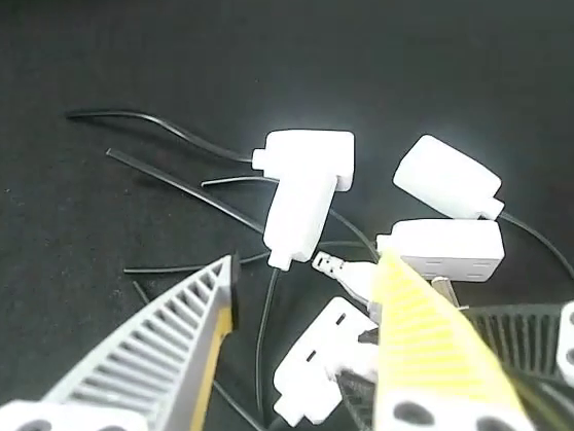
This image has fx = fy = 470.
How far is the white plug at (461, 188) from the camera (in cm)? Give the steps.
True span ≈ 5.6 cm
Endpoints: (405, 155), (499, 211)
Span in the image = √((499 - 405)² + (211 - 155)²) = 109 px
Depth = focal length × true span / span in the image = 470 × 5.6 / 109 = 24.1 cm
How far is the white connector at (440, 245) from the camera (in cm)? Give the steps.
True span ≈ 2.8 cm
Endpoints: (439, 276), (441, 219)
Span in the image = √((441 - 439)² + (276 - 219)²) = 57 px
Depth = focal length × true span / span in the image = 470 × 2.8 / 57 = 23.1 cm
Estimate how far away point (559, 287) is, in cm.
23.7
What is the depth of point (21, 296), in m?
0.234
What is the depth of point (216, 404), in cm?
21.0
